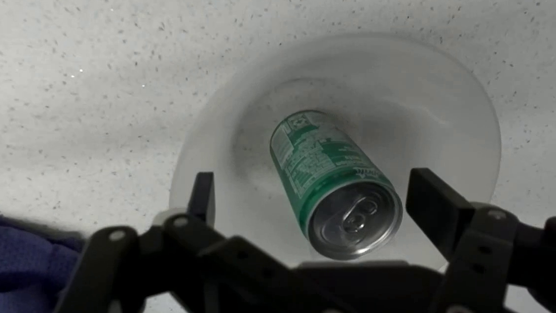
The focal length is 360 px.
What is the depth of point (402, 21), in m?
0.26
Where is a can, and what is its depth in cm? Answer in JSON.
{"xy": [319, 157], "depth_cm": 21.1}
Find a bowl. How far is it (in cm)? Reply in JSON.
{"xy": [457, 98], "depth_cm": 29.4}
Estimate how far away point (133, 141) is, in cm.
27.2
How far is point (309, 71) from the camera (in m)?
0.27
